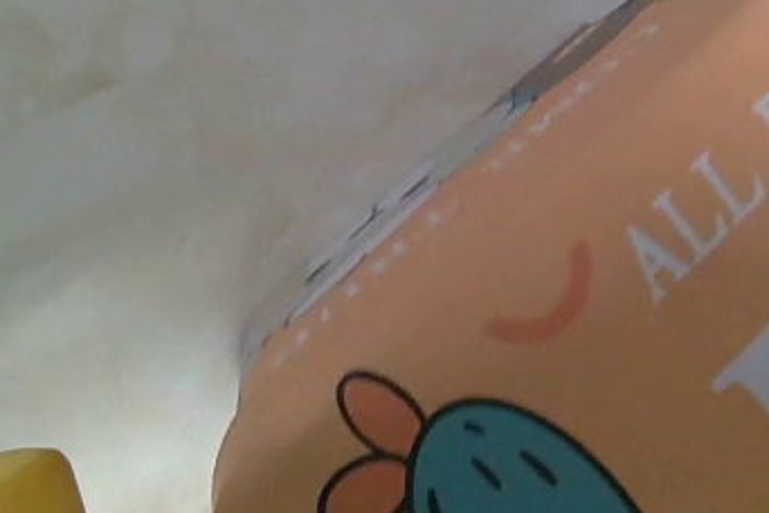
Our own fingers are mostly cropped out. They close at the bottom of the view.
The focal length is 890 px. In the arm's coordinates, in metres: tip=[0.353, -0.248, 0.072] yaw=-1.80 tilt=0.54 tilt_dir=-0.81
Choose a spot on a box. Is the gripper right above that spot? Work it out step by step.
Box: pixel (621, 426)
Spot straight below the gripper: (521, 503)
Offset right in the image ≈ 0.005 m
Offset up in the image ≈ 0.011 m
Image right, in the arm's axes = (cos(yaw), sin(yaw)) = (cos(-1.80), sin(-1.80)) = (-0.227, -0.974)
Image up, in the arm's axes = (-sin(yaw), cos(yaw)) = (0.974, -0.227)
Move = offset right × image right + offset up × image up = 0.005 × (-0.227, -0.974) + 0.011 × (0.974, -0.227) = (0.010, -0.007) m
Goal = tip + move = (0.353, -0.248) + (0.010, -0.007) = (0.363, -0.255) m
Distance to move = √(0.010² + (-0.007)²) = 0.012 m
Lined up (within 0.02 m)? 0.012 < 0.02, so yes
